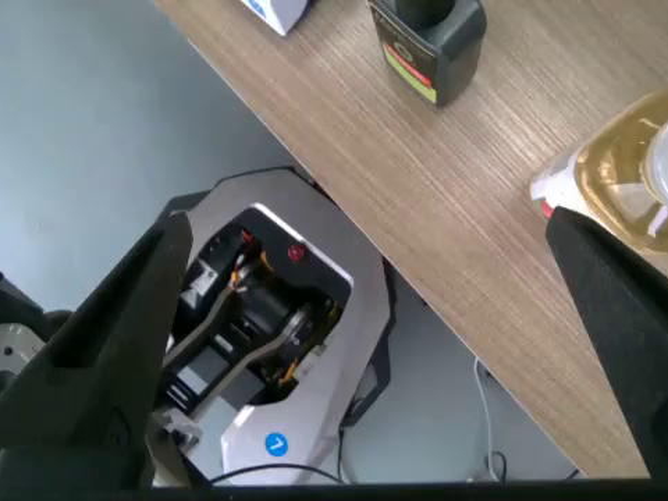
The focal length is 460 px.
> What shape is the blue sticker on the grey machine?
The blue sticker is round.
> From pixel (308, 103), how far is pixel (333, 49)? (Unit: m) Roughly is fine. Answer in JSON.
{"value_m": 0.05}
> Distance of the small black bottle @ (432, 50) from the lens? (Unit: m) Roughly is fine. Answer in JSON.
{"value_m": 0.24}
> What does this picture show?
A view between two black gripper fingers of a wooden-looking tabletop with a dark bottle and a clear container of yellowish liquid, with a grey and black machine below the table's edge.
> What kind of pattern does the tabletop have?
Streaky wood grain
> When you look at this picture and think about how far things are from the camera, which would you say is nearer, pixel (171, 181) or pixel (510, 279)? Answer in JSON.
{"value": "pixel (510, 279)"}
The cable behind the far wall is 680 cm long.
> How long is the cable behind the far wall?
680 cm
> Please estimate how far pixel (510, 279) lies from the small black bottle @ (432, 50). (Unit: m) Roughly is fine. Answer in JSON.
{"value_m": 0.18}
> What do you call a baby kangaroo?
A joey
